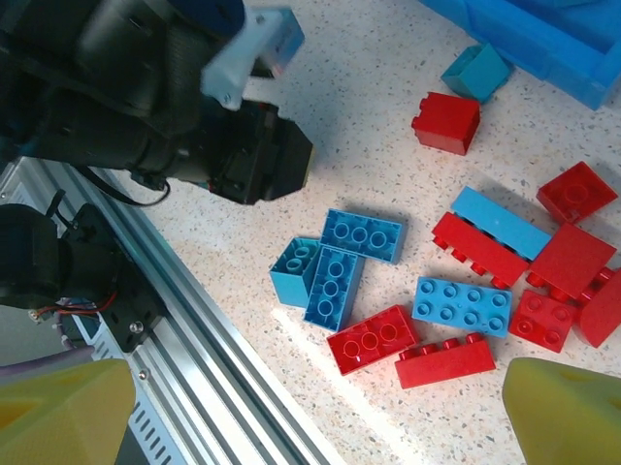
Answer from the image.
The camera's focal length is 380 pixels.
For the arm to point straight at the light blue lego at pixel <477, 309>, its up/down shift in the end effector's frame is 8.9 centimeters down.
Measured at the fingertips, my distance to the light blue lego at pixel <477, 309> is 20.4 centimeters.
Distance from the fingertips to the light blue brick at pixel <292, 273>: 22.6 centimeters.
